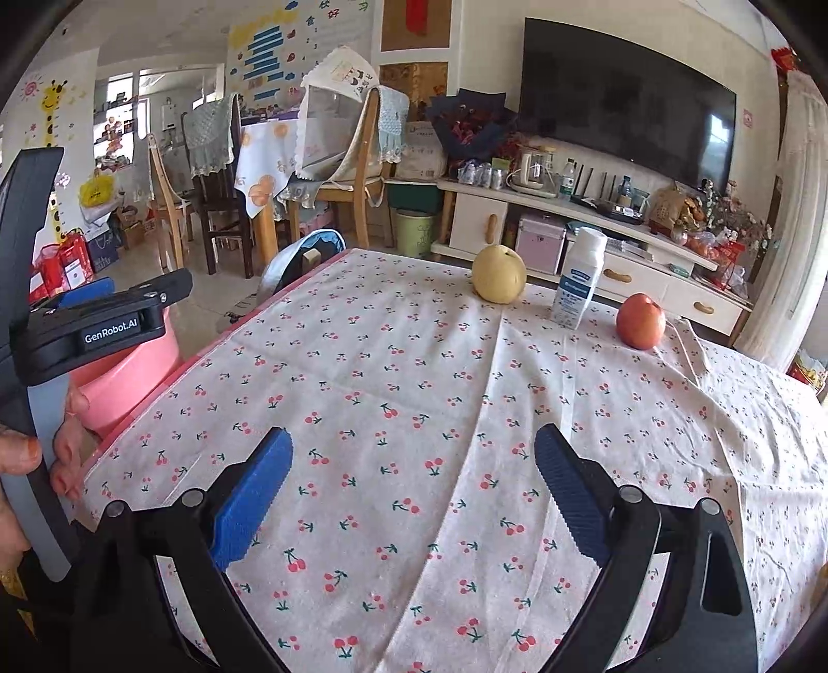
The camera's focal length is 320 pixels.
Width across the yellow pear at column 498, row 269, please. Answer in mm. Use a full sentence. The physical width of the yellow pear at column 498, row 269 comes out to 75 mm.
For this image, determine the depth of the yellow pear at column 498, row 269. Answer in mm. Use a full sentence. Seen from the camera, the yellow pear at column 498, row 269 lies at a depth of 405 mm.
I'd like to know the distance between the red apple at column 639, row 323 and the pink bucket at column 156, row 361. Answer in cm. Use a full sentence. Measured point to point, the red apple at column 639, row 323 and the pink bucket at column 156, row 361 are 60.1 cm apart.
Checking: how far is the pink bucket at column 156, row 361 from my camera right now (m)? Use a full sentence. The pink bucket at column 156, row 361 has a depth from the camera of 0.270 m.
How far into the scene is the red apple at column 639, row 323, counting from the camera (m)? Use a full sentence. From where the picture was taken, the red apple at column 639, row 323 is about 0.353 m away.
